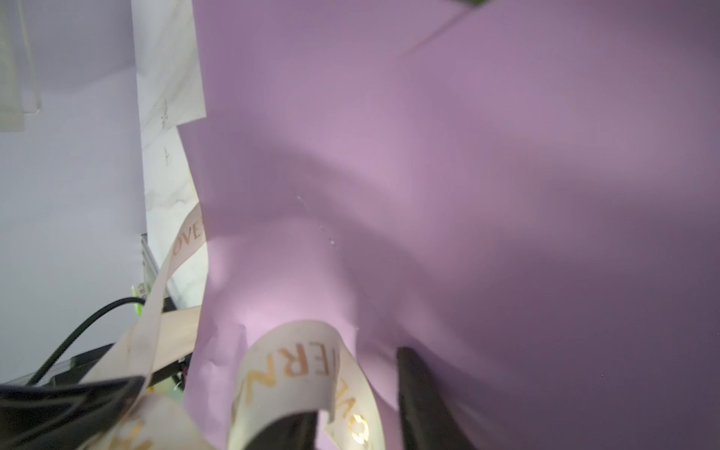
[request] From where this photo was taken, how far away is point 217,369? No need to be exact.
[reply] 15 cm, roughly.
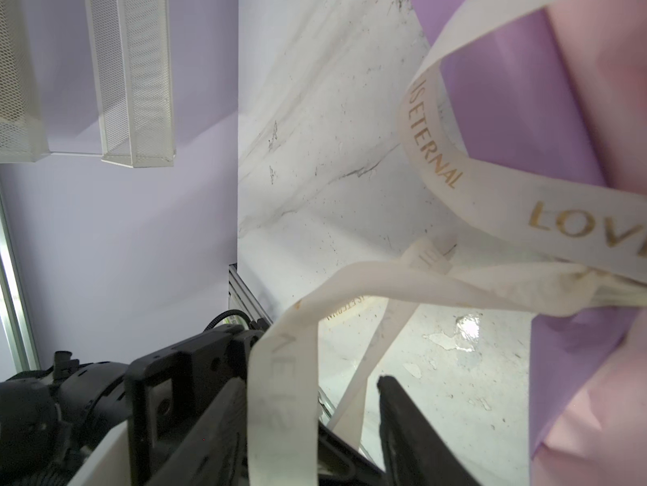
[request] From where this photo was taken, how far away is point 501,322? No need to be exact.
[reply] 18 cm, roughly.
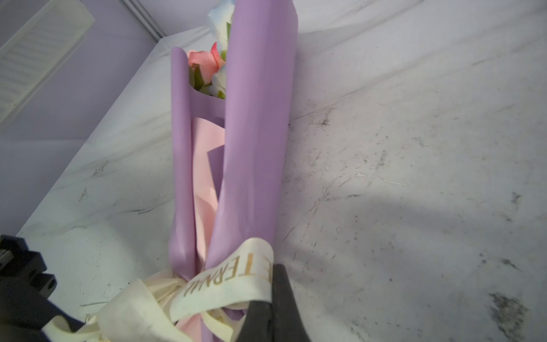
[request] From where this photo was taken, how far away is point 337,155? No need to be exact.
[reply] 20 cm, roughly.
